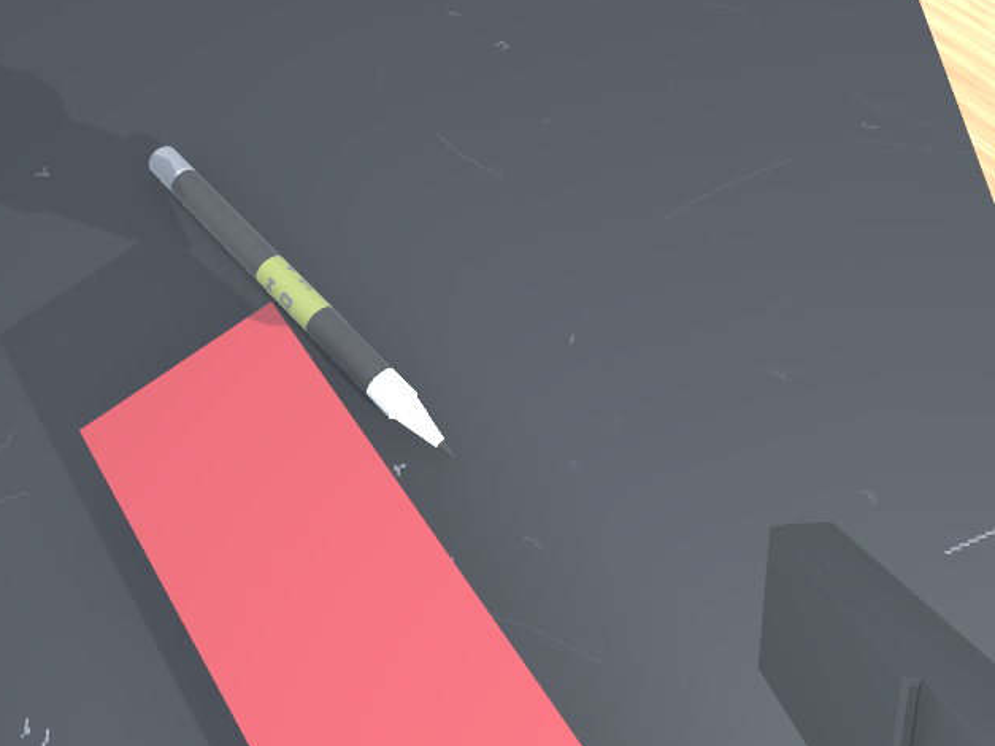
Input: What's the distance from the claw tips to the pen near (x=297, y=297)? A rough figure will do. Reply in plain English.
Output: Close to 14 centimetres.
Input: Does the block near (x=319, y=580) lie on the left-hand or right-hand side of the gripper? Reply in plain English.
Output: Left, judging by the image.
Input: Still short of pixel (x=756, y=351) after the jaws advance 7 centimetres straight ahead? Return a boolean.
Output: True
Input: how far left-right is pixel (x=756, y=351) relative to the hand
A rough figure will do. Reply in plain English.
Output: Looks like 10 centimetres to the right.
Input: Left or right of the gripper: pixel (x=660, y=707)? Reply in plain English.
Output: Easy: right.
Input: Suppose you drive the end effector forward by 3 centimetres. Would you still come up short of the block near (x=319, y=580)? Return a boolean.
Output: True
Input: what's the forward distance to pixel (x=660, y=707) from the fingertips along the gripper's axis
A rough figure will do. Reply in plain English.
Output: Something like 7 centimetres.
